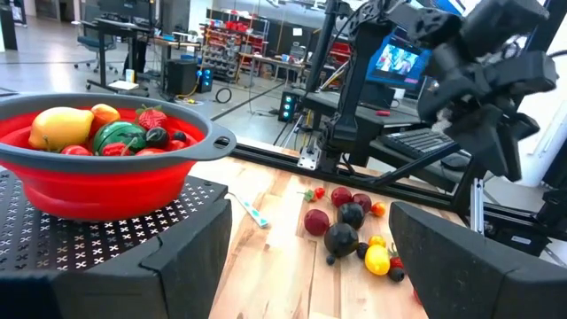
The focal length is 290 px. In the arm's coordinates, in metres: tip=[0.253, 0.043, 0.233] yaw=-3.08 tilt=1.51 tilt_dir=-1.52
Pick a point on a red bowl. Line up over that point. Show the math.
Red bowl: at (95, 189)
Going straight down, the gripper lands: below the image
Error right in the image ≈ -0.143 m
Error up in the image ≈ 0.093 m
Image right, in the arm's axes = (cos(yaw), sin(yaw)) = (cos(-3.08), sin(-3.08)) = (-0.998, -0.062)
Image up, in the arm's axes = (-sin(yaw), cos(yaw)) = (0.062, -0.998)
Move = error right × image right + error up × image up = -0.143 × (-0.998, -0.062) + 0.093 × (0.062, -0.998) = (0.148, -0.084) m
Target = tip + move = (0.253, 0.043) + (0.148, -0.084) = (0.401, -0.041) m
Distance to move = √(0.148² + (-0.084)²) = 0.170 m
Lined up before moving (within 0.02 m)? 0.170 ≥ 0.02, so no
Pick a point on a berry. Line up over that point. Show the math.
Berry: at (363, 246)
Going straight down, the gripper lands: below the image
Error right in the image ≈ 0.177 m
Error up in the image ≈ 0.313 m
Image right, in the arm's axes = (cos(yaw), sin(yaw)) = (cos(-3.08), sin(-3.08)) = (-0.998, -0.062)
Image up, in the arm's axes = (-sin(yaw), cos(yaw)) = (0.062, -0.998)
Move = error right × image right + error up × image up = 0.177 × (-0.998, -0.062) + 0.313 × (0.062, -0.998) = (-0.157, -0.323) m
Target = tip + move = (0.253, 0.043) + (-0.157, -0.323) = (0.096, -0.280) m
Distance to move = √((-0.157)² + (-0.323)²) = 0.359 m
Lined up before moving (within 0.02 m)? 0.359 ≥ 0.02, so no
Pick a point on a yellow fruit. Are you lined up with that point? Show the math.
Yellow fruit: at (62, 123)
Going straight down, the gripper lands: below the image
Error right in the image ≈ -0.223 m
Error up in the image ≈ 0.176 m
Image right, in the arm's axes = (cos(yaw), sin(yaw)) = (cos(-3.08), sin(-3.08)) = (-0.998, -0.062)
Image up, in the arm's axes = (-sin(yaw), cos(yaw)) = (0.062, -0.998)
Move = error right × image right + error up × image up = -0.223 × (-0.998, -0.062) + 0.176 × (0.062, -0.998) = (0.233, -0.162) m
Target = tip + move = (0.253, 0.043) + (0.233, -0.162) = (0.486, -0.119) m
Distance to move = √(0.233² + (-0.162)²) = 0.284 m
Lined up (within 0.02 m)? 0.284 ≥ 0.02, so no
